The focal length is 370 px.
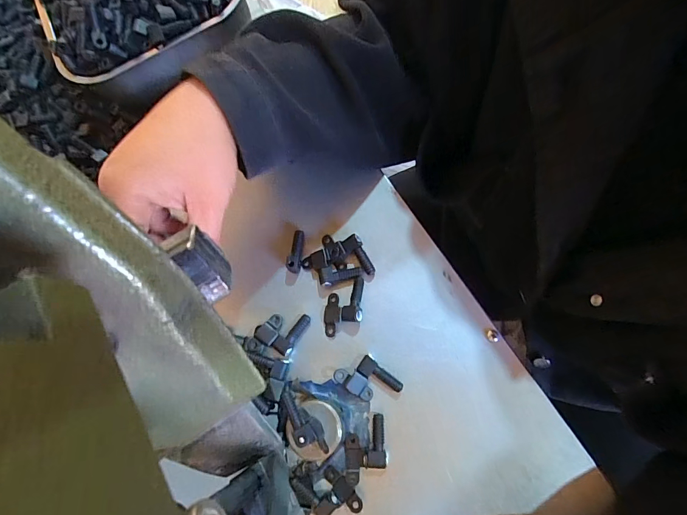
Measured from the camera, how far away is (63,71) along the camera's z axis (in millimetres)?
322

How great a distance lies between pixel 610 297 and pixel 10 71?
569mm

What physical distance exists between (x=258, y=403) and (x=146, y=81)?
0.964 feet

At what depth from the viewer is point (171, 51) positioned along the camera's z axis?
12.47 inches

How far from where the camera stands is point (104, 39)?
305 millimetres

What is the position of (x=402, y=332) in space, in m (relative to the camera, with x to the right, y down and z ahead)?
(0.047, 0.060, 0.288)

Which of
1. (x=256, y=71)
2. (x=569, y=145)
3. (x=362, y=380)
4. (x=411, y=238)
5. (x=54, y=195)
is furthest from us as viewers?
(x=411, y=238)

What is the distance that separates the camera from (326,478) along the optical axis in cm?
26.6

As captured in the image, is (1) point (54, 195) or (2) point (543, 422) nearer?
(1) point (54, 195)

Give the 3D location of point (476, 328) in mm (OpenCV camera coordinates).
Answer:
(103, 55, 281)

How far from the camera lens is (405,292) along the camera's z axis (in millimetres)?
295

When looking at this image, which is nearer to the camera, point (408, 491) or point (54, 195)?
point (54, 195)

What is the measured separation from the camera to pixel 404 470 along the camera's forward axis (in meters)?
0.26

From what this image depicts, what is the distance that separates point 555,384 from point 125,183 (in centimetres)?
45.9

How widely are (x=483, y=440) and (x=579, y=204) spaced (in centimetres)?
17.5

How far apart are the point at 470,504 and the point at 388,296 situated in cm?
15.6

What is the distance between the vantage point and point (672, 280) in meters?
0.21

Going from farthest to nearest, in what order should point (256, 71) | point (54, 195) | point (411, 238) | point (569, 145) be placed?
point (411, 238) → point (256, 71) → point (569, 145) → point (54, 195)

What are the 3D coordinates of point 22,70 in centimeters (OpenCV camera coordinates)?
(-31.5, -18.4, 37.3)

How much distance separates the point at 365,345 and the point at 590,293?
0.17m

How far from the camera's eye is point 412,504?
25.4 centimetres

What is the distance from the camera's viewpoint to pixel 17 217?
3.01 inches

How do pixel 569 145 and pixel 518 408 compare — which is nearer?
pixel 569 145
